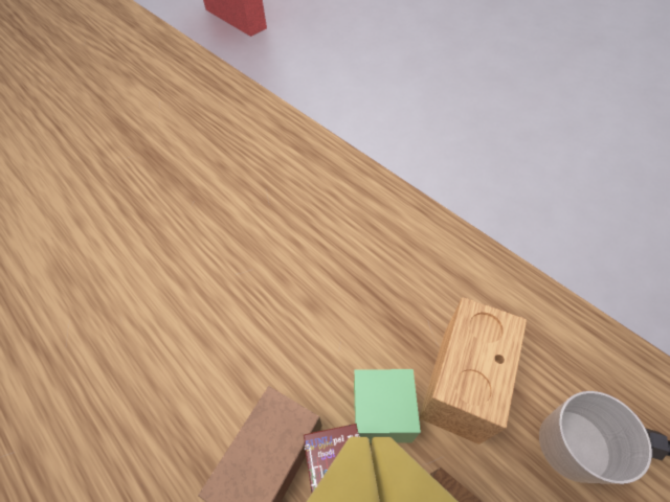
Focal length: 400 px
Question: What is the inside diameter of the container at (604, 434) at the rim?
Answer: ~5.7 cm

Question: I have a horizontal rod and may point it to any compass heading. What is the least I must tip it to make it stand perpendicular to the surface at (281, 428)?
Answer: ~90°

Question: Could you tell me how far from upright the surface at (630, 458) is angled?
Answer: ~5°

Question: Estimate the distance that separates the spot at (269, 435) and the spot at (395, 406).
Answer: ~9.6 cm

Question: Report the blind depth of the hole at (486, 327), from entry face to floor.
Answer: ~0.4 cm

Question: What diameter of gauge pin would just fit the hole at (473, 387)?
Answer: ~2.5 cm

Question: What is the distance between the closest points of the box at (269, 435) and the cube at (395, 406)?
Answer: ~2.7 cm

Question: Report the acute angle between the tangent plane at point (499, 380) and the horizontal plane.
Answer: ~0°

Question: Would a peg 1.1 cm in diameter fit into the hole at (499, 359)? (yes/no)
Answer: No

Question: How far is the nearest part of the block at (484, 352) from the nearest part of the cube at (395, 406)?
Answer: ~0.8 cm

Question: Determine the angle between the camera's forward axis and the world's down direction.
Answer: ~34°

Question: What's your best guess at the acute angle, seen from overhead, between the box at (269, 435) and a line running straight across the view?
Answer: ~60°

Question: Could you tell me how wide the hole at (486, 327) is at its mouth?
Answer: ~2.5 cm

